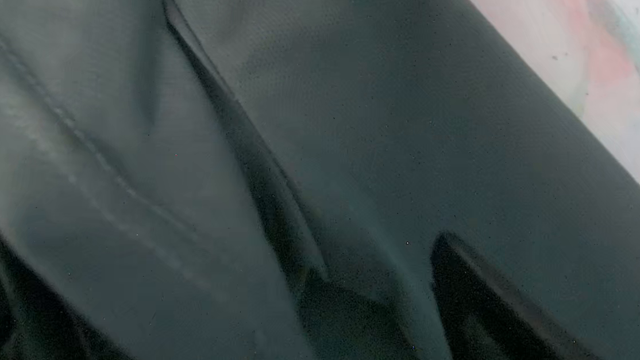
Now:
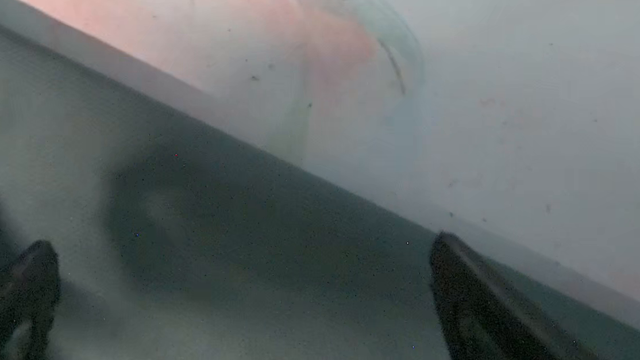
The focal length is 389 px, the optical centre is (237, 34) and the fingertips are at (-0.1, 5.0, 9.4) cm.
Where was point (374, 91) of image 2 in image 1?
[628, 101]
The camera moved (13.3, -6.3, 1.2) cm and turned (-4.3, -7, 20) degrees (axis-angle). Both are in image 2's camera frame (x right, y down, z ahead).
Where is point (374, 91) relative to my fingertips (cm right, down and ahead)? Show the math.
Same point in image 1: (628, 101)
Lens distortion: small
With the camera's turn undone = (628, 101) rotated by (4.3, 7, -20) degrees = (733, -88)
Parallax in x = 733 - 374 = 359 px
Pixels from centre = 733 - 237 = 496 px
Depth = (focal length × move right - pixels from centre × move ahead) / parallax = (389 × 13.3 - 496 × 1.2) / 359 = (5173.7 - 595.2) / 359 = 4578.5 / 359 = 12.8 cm
Right of the camera = (x - centre x) × depth / focal length = (374 - 237) × 12.8 / 389 = 4.5 cm
Down from the camera = (y - centre y) × depth / focal length = (91 - 34) × 12.8 / 389 = 1.9 cm
From the fingertips = (right, down, depth) - fingertips = (4.5, 1.9, 12.8) - (-0.1, 5.0, 9.4) = (4.6, -3.1, 3.4) cm
Between the fingers? no
